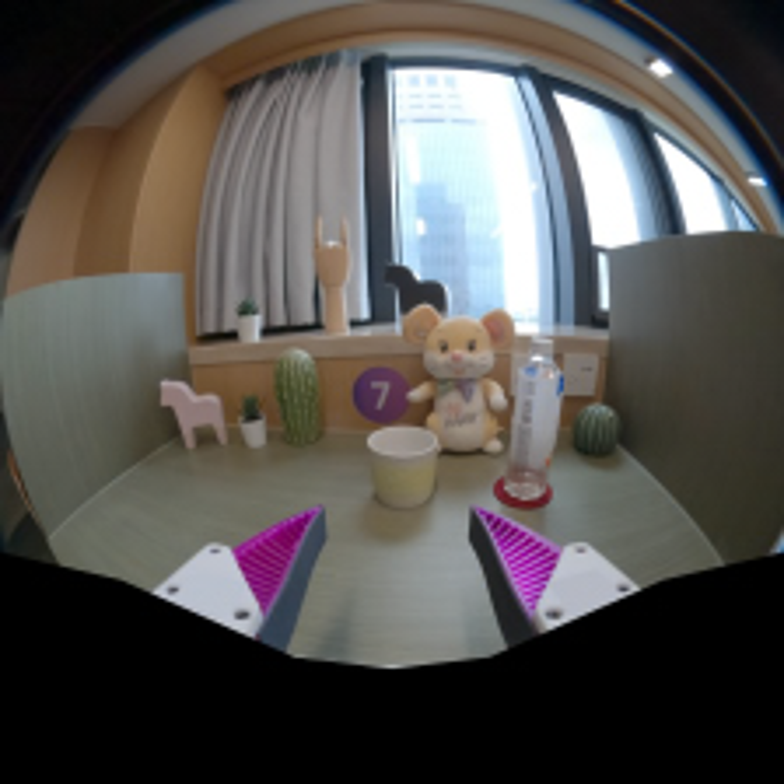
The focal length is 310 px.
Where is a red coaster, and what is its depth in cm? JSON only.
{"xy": [498, 491], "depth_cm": 40.4}
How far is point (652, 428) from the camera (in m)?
0.379
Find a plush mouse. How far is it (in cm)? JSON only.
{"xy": [460, 348], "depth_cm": 48.3}
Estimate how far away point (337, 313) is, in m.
0.678
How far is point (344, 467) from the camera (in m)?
0.499
